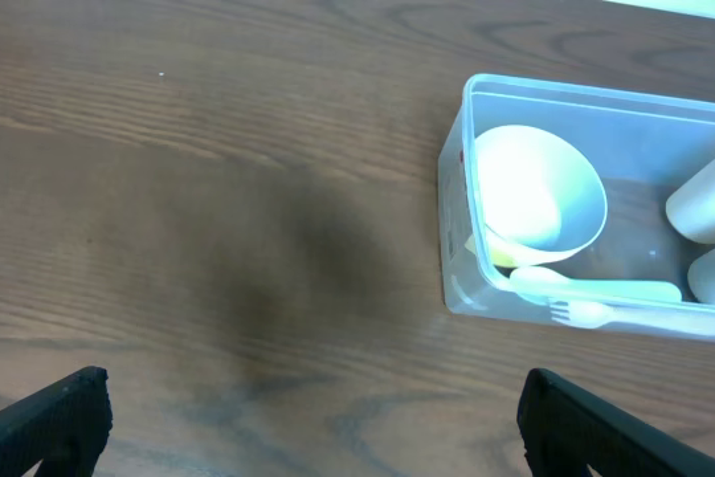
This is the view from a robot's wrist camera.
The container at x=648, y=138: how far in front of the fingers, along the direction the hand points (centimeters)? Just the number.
31.2
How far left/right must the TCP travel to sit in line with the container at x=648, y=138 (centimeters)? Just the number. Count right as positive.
30.3
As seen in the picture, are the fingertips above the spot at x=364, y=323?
no
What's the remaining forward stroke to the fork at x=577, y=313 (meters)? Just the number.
0.193
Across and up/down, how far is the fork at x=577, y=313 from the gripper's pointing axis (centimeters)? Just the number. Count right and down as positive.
[20.1, 11.8]
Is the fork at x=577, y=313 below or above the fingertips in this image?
above
